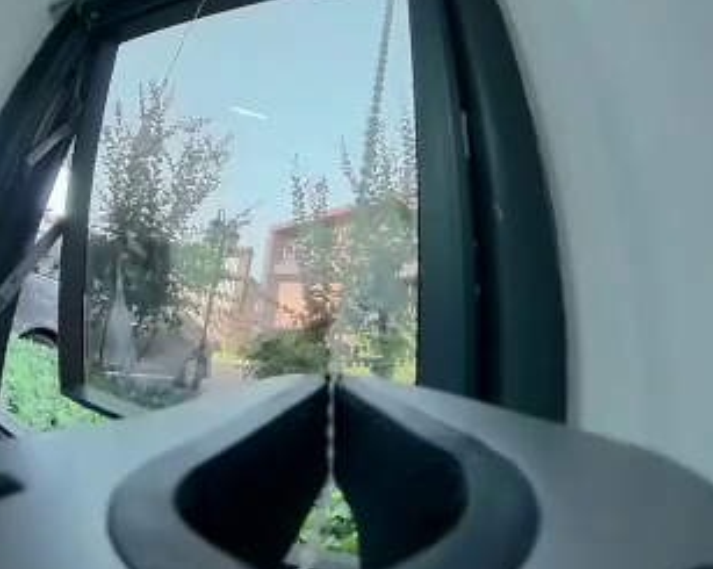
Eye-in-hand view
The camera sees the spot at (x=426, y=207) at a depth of 257 millimetres.
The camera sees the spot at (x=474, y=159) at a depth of 250 millimetres.
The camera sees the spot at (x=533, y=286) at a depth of 199 millimetres.
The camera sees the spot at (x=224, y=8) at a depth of 466 millimetres.
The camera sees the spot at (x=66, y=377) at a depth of 558 millimetres.
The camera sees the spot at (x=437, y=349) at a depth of 236 millimetres.
